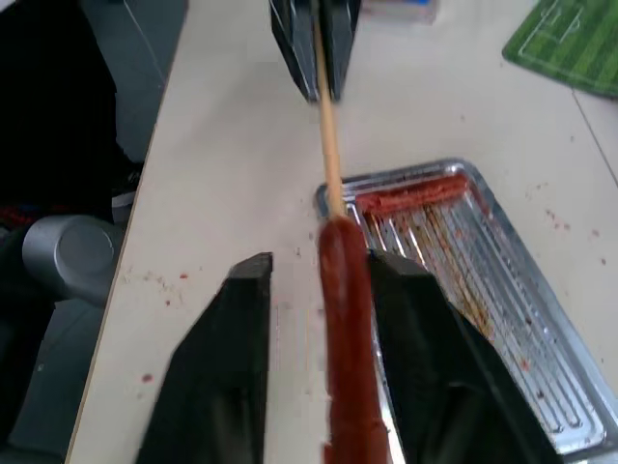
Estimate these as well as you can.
> What distance is the skewered red sausage near (347, 320) from the camera at? (Unit: centimetres) Roughly is fine.
About 10 cm.
> Which one is closer to the lens, the spot at (573, 130) or the spot at (591, 323), in this image?
The spot at (591, 323).
> Could you estimate how far the spot at (242, 241) is from the camera? (Unit: centimetres) Roughly is fine.
Roughly 30 cm from the viewpoint.
> Is the spot at (415, 298) or is the spot at (103, 430) the farther one from the camera?
The farther one is the spot at (103, 430).
